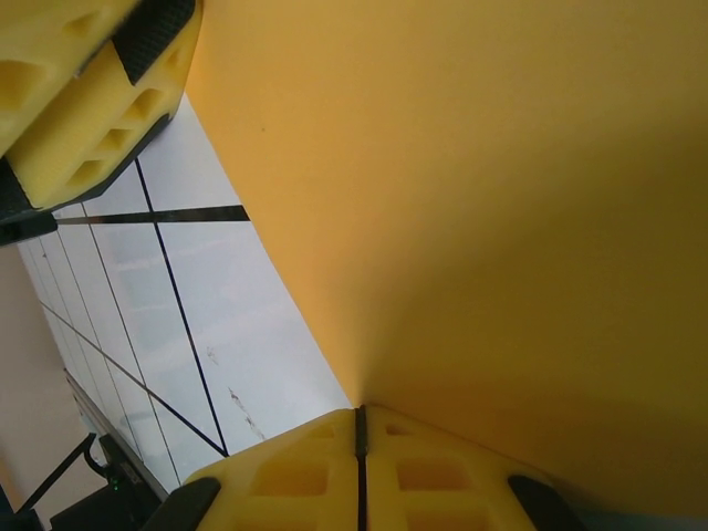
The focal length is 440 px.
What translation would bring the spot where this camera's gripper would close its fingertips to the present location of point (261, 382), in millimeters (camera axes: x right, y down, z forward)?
(-29, -1, 37)

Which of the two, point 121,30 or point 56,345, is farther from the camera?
point 56,345

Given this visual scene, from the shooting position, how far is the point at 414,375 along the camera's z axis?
0.081m

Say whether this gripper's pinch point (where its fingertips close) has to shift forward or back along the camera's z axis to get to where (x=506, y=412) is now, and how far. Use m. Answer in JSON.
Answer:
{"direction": "back", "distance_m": 0.024}

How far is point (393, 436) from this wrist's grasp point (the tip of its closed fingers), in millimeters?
19

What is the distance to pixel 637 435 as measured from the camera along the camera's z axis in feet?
0.183

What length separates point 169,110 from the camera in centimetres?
11.1

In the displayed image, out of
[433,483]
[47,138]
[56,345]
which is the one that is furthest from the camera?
[56,345]

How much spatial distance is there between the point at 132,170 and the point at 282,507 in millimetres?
135

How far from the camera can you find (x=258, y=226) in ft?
0.337

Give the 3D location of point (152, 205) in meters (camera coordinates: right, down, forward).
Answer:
(-0.069, -0.022, 0.149)

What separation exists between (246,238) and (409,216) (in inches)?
2.09

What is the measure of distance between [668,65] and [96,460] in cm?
56.1

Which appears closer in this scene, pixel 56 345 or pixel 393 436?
pixel 393 436

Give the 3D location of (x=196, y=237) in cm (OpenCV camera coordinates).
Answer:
(-4.7, -1.0, 13.1)

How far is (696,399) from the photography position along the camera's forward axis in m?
0.050

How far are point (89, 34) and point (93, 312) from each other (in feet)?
0.909

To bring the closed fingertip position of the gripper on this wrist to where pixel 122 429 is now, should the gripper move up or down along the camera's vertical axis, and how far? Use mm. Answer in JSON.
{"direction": "down", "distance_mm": 104}

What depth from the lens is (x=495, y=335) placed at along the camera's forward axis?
66mm

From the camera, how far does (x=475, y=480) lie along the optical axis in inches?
2.46

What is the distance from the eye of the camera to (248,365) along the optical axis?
133mm

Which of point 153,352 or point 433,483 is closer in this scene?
point 433,483

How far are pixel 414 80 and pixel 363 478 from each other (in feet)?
0.195

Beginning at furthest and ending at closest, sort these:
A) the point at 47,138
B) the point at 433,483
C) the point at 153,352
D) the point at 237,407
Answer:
the point at 153,352
the point at 237,407
the point at 47,138
the point at 433,483

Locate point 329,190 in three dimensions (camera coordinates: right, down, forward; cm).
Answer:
(-0.5, -1.5, 8.1)

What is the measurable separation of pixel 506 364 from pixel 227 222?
78mm

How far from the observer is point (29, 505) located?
0.364m
